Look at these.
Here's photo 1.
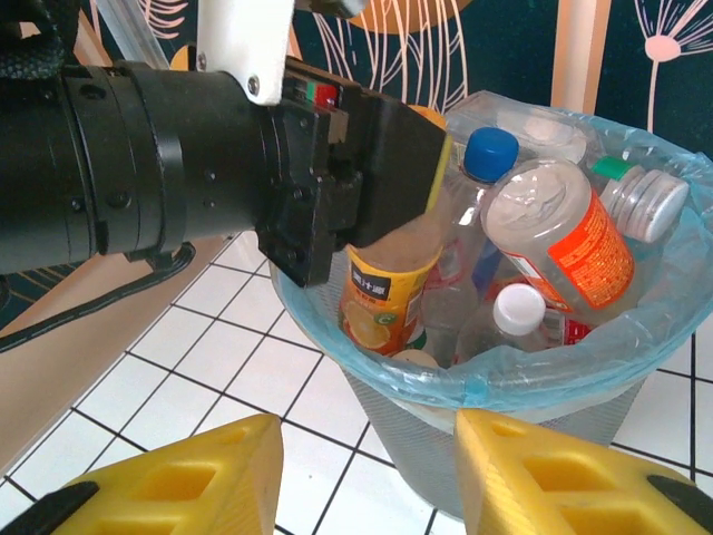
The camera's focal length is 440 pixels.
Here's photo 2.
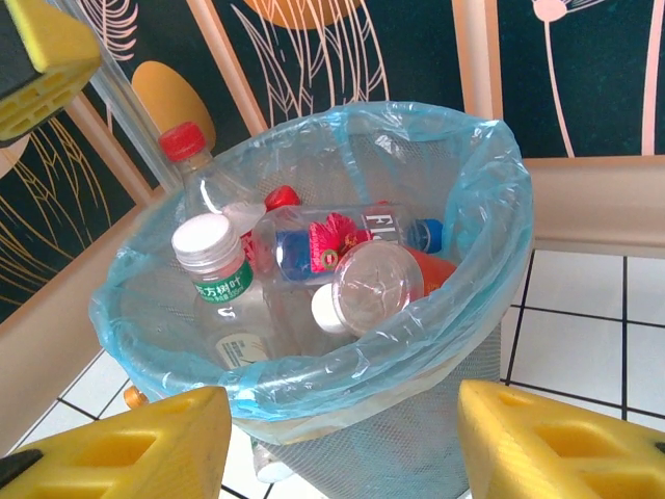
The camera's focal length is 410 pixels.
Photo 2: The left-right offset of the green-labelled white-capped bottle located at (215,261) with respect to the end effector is 7.5 cm left.
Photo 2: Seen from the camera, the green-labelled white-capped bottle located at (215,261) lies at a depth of 25.6 cm.
